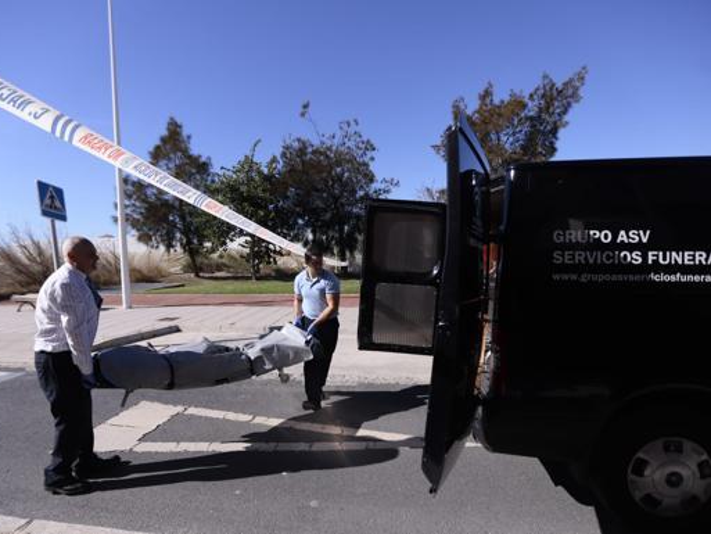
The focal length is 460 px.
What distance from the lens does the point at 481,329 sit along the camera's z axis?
10.2 feet

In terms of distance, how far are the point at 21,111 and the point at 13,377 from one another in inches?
180

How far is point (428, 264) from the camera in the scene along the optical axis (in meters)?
3.24

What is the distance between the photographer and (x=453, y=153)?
2.51 meters

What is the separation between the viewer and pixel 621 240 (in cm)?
270

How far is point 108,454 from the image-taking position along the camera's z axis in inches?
153

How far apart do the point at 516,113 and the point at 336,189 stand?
31.6ft

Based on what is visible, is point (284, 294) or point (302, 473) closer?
point (302, 473)

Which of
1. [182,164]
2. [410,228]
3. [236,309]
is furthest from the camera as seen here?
[182,164]

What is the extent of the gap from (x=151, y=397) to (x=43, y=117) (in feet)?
18.8

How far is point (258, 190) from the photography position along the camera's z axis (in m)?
21.8

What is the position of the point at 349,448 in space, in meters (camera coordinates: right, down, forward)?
(-0.05, 1.56, 3.98)

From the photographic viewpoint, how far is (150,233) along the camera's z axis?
24.4m

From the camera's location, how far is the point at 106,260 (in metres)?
20.1

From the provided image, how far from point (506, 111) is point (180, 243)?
17450mm

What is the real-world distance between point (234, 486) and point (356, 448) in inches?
43.1

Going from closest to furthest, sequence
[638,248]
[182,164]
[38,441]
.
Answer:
1. [638,248]
2. [38,441]
3. [182,164]

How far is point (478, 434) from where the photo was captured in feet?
9.56

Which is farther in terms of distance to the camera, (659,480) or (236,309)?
(236,309)

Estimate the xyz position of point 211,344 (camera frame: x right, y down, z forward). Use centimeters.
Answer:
(-137, 73, 435)

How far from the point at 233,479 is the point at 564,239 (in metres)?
2.84

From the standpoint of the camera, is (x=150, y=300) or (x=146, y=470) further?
(x=150, y=300)

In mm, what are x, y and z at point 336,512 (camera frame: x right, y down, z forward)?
(-127, 1579, 2978)
